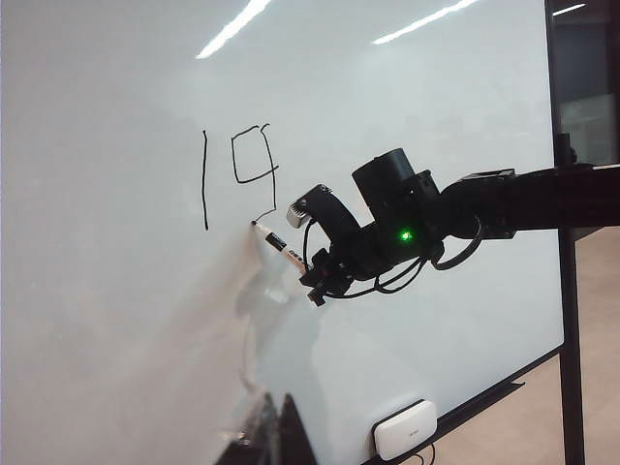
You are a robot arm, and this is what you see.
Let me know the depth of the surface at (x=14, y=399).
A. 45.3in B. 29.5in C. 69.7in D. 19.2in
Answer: D. 19.2in
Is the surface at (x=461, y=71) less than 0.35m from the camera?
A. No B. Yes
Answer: A. No
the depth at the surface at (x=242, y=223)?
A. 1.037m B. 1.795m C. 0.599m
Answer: C. 0.599m
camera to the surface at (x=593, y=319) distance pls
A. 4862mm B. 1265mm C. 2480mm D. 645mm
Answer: C. 2480mm
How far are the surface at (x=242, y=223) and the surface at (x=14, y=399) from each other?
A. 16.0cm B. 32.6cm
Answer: B. 32.6cm
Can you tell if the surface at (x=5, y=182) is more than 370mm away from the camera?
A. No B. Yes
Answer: B. Yes
